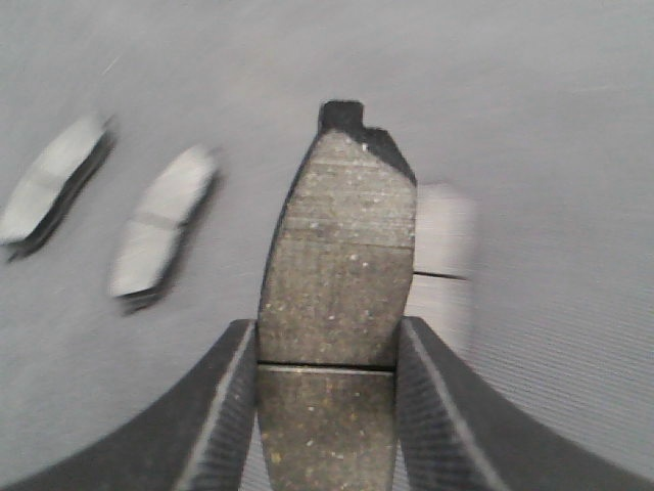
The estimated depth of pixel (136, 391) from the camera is 277 millimetres.
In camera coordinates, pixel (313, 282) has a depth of 118 millimetres.
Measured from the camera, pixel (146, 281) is 289 millimetres away.
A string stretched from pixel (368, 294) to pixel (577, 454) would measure 58 millimetres.
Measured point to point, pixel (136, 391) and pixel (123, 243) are 91 millimetres apart.
